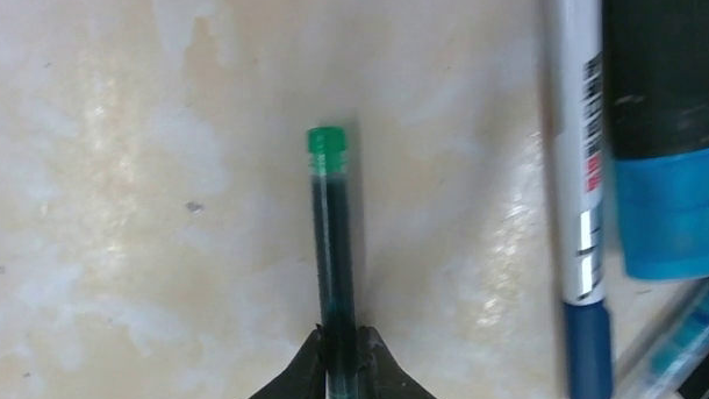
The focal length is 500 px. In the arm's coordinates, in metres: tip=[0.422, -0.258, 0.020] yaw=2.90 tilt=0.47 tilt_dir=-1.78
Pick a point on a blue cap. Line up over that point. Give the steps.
Blue cap: at (675, 190)
Spot straight below the gripper: (344, 335)
Error right in the image ≈ 0.074 m
Error up in the image ≈ 0.050 m
Image right, in the arm's axes = (cos(yaw), sin(yaw)) = (cos(2.90), sin(2.90)) = (-0.971, 0.239)
Image up, in the arm's axes = (-sin(yaw), cos(yaw)) = (-0.239, -0.971)
Move = error right × image right + error up × image up = 0.074 × (-0.971, 0.239) + 0.050 × (-0.239, -0.971) = (-0.084, -0.031) m
Goal = tip + move = (0.422, -0.258) + (-0.084, -0.031) = (0.338, -0.289) m
Distance to move = √((-0.084)² + (-0.031)²) = 0.090 m
Lined up before moving (within 0.02 m)? 0.090 ≥ 0.02, so no
